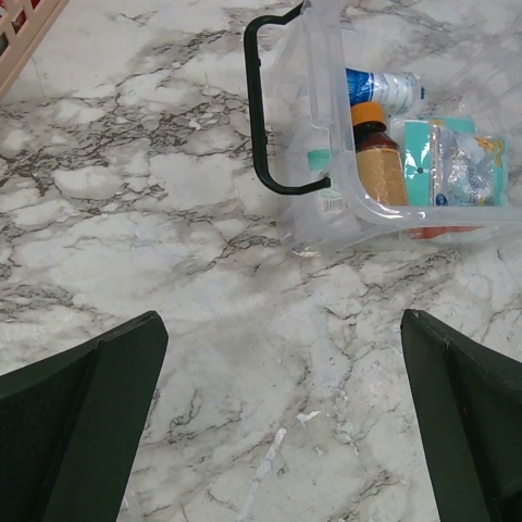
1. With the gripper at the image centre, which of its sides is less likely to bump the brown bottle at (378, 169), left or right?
Left.
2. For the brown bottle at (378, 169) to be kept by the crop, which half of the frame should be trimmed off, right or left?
Left.
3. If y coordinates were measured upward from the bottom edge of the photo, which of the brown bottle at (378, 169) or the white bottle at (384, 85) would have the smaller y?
The brown bottle.
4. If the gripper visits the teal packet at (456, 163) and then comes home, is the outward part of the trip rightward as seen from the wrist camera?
Yes.
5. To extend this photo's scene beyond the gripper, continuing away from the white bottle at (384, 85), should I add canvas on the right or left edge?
Left.
